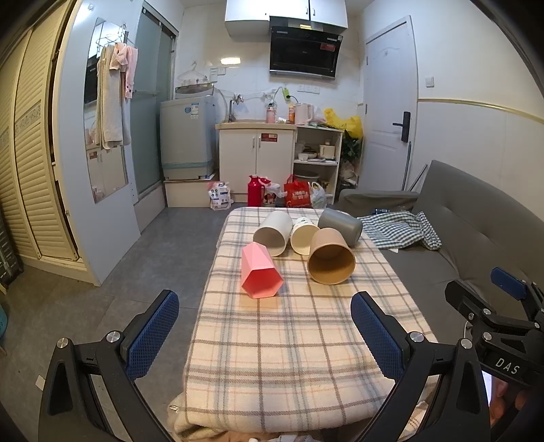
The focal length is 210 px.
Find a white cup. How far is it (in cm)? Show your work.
Pixel: (273, 233)
Edges: (261, 222), (288, 241)
Span in pixels = √((288 − 261)² + (241 − 222)²) = 33 px
Physical span ≈ 6.8 cm
Depth = focal length × physical span ÷ span in pixels = 210 × 6.8 ÷ 33 = 43.3 cm
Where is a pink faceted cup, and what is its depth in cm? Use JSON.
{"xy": [260, 271], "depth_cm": 31.8}
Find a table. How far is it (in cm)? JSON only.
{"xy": [292, 357], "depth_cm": 24.2}
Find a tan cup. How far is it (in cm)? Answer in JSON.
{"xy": [330, 261], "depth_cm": 42.5}
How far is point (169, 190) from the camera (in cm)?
190.9
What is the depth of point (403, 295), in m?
0.333
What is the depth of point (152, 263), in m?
1.181
